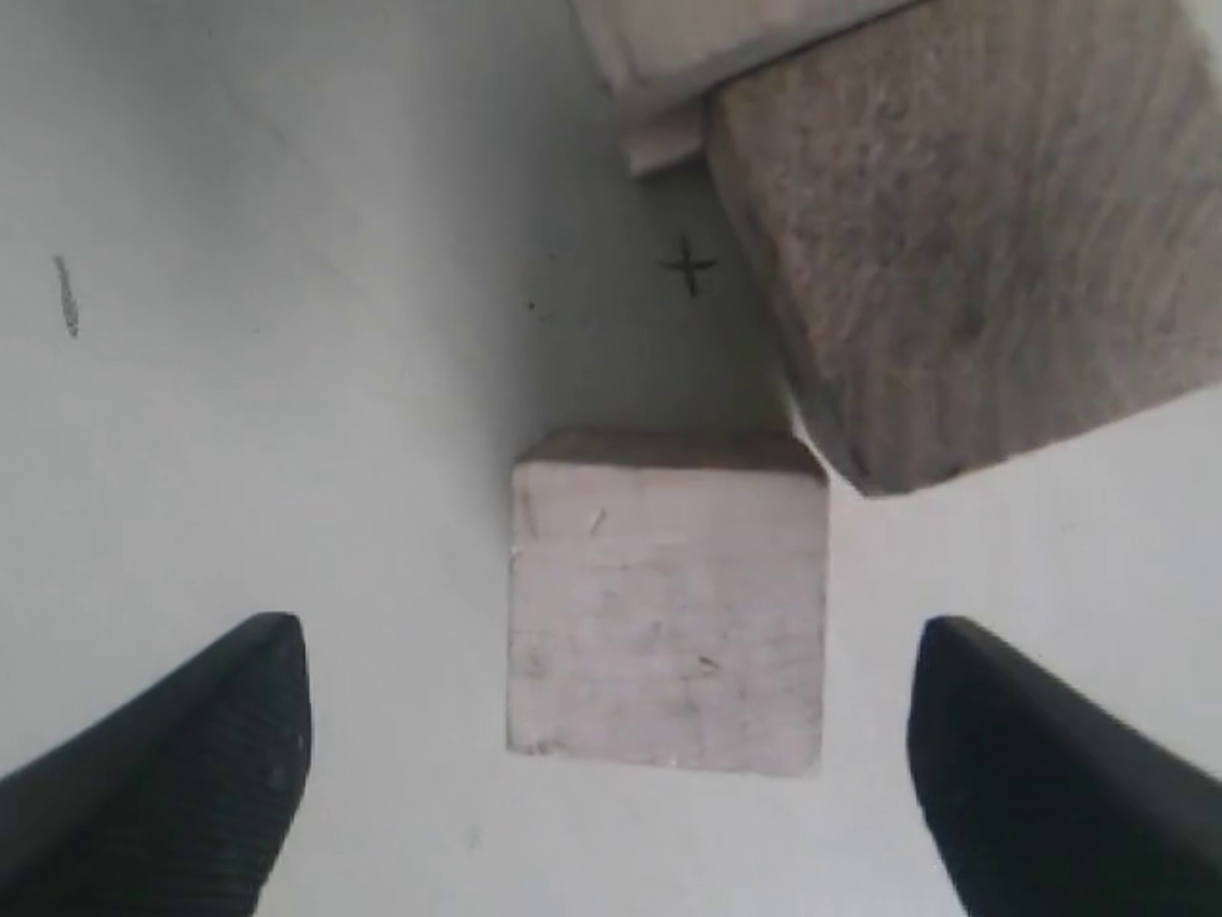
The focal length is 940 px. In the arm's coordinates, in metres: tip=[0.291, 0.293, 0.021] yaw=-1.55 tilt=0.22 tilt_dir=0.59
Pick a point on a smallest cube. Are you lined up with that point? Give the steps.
Smallest cube: pixel (669, 600)
Going straight down, the gripper lands at: (620, 685)
Offset right in the image ≈ 0.005 m
Offset up in the image ≈ 0.011 m
Image right, in the arm's axes = (cos(yaw), sin(yaw)) = (cos(-1.55), sin(-1.55)) = (0.021, -1.000)
Image up, in the arm's axes = (-sin(yaw), cos(yaw)) = (1.000, 0.021)
Move = offset right * image right + offset up * image up = 0.005 * (0.021, -1.000) + 0.011 * (1.000, 0.021) = (0.011, -0.005) m
Goal = tip + move = (0.291, 0.293) + (0.011, -0.005) = (0.302, 0.288) m
Length of the move = sqrt(0.011^2 + (-0.005)^2) = 0.012 m
Lined up (within 0.02 m)? 0.012 < 0.02, so yes
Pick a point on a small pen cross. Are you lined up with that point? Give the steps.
Small pen cross: pixel (686, 262)
Going straight down, the gripper lands at: (620, 685)
Offset right in the image ≈ 0.005 m
Offset up in the image ≈ 0.053 m
Image right, in the arm's axes = (cos(yaw), sin(yaw)) = (cos(-1.55), sin(-1.55)) = (0.021, -1.000)
Image up, in the arm's axes = (-sin(yaw), cos(yaw)) = (1.000, 0.021)
Move = offset right * image right + offset up * image up = 0.005 * (0.021, -1.000) + 0.053 * (1.000, 0.021) = (0.053, -0.004) m
Goal = tip + move = (0.291, 0.293) + (0.053, -0.004) = (0.344, 0.289) m
Length of the move = sqrt(0.053^2 + (-0.004)^2) = 0.053 m
Lined up (within 0.02 m)? 0.053 >= 0.02, so no
